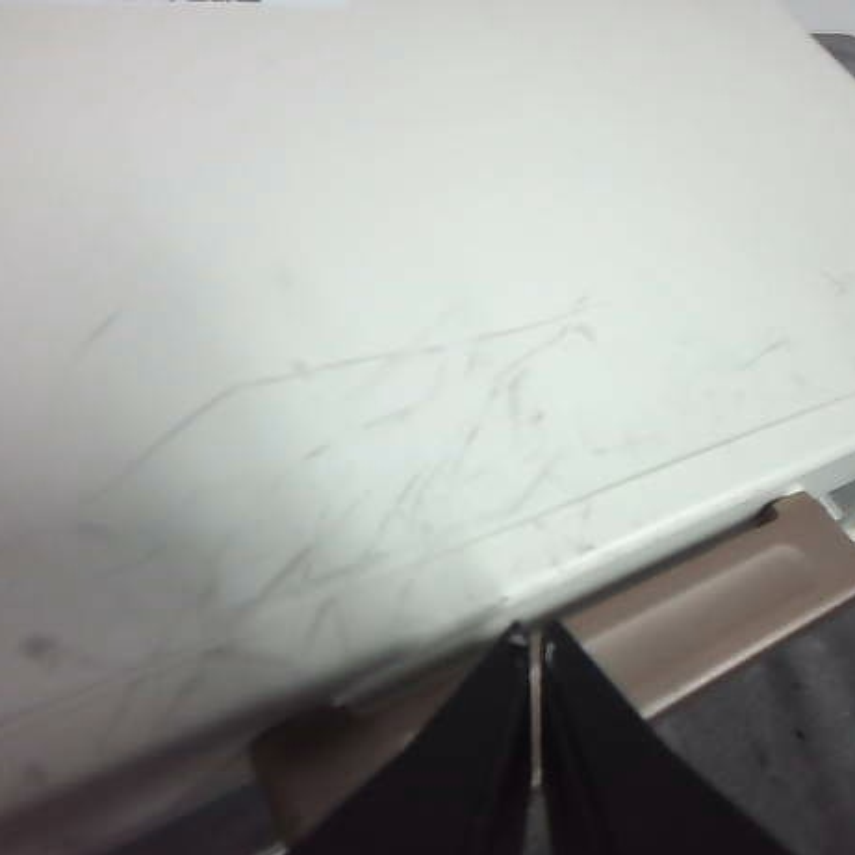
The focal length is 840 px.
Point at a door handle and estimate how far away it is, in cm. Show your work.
Position in the image: (727, 601)
Endpoints: (698, 555), (758, 653)
Span in the image = sqrt((758 - 698)^2 + (653 - 555)^2) = 115 px
Real span ≈ 2.3 cm
Distance from the camera = focal length * real span / span in the image = 840 * 2.3 / 115 = 16.8 cm
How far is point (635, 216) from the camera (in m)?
0.224
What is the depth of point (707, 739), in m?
0.374
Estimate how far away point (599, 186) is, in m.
0.227
